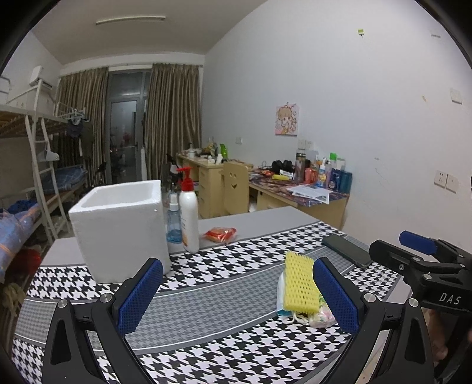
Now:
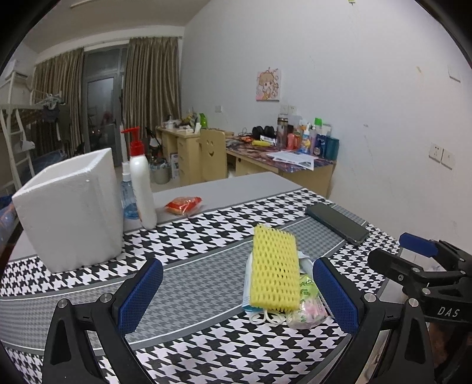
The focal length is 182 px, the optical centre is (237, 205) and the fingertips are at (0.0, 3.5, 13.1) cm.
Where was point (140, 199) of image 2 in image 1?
[188, 228]
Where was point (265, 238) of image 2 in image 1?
[293, 261]
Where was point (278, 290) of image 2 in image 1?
[304, 297]
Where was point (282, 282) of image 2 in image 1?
[306, 292]
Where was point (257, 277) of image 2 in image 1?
[289, 288]
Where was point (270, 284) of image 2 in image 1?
[298, 293]
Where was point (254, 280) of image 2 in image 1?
[287, 290]
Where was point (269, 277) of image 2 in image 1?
[297, 288]
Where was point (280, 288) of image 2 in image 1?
[305, 296]
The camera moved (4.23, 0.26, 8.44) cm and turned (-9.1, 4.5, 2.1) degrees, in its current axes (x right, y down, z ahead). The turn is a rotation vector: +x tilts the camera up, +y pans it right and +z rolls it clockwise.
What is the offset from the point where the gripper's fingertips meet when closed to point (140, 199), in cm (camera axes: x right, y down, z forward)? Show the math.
In image 1: (188, 228)
Lens distortion: too large to triangulate
Depth by eye ≈ 30.6 cm
Right of the camera ≈ -18.1 cm
Down from the camera ≈ -1.1 cm
From the fingertips = (right, down, depth) - fingertips = (-18.1, -1.1, 30.6) - (0.0, 3.5, 13.1) = (-18.1, -4.6, 17.5) cm
Would closing now pinch that exact spot? no
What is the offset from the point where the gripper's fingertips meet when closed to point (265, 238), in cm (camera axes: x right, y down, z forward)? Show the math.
In image 1: (293, 261)
Lens distortion: too large to triangulate
Depth by eye ≈ 23.8 cm
Right of the camera = (x - centre x) × depth / focal length = (265 - 237) × 23.8 / 182 = 3.7 cm
Down from the camera = (y - centre y) × depth / focal length = (238 - 205) × 23.8 / 182 = 4.3 cm
From the fingertips = (right, down, depth) - fingertips = (3.7, 4.3, 23.8) - (0.0, 3.5, 13.1) = (3.7, 0.8, 10.7) cm
Would closing now pinch that exact spot? no
